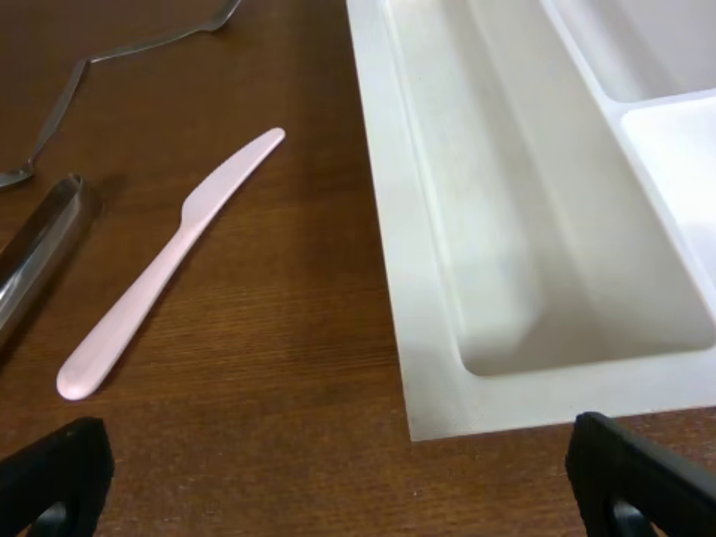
**Question:** Is the camera more than 380 mm away from the surface at x=18, y=421? Yes or no?
**Answer:** No.

**Question:** Is the camera more than 70 mm away from the surface at x=560, y=484? Yes or no?
**Answer:** Yes.

**Question:** Is the camera more than 64 mm away from the surface at x=404, y=372? Yes or no?
**Answer:** Yes.

**Question:** Is the camera more than 180 mm away from the surface at x=494, y=231? Yes or no?
**Answer:** Yes.

